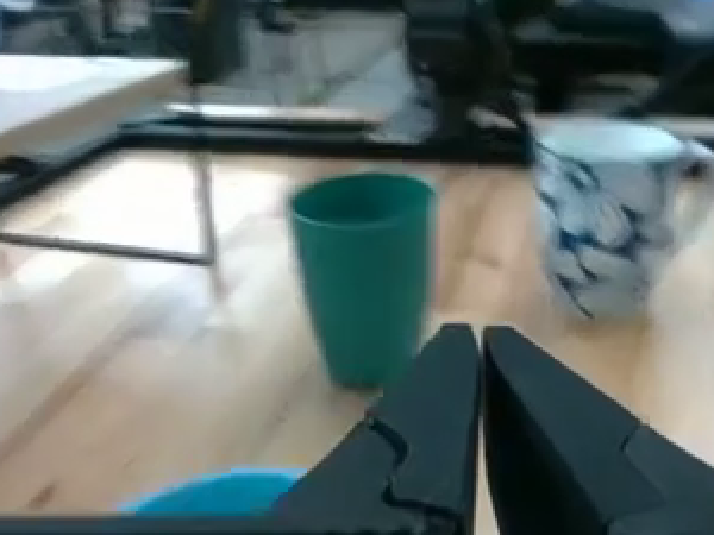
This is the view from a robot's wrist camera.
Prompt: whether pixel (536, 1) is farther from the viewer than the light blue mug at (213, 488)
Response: Yes

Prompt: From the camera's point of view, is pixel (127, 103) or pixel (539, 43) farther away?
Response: Pixel (539, 43)

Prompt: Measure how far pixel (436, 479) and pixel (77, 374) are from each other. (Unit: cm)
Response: 43.4 cm

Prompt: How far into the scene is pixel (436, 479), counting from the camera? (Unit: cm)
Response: 6.4 cm

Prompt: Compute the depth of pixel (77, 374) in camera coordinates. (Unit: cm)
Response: 46.2 cm

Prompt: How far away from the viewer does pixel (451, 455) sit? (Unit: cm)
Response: 6.9 cm

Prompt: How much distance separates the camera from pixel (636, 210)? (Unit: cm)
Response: 43.6 cm

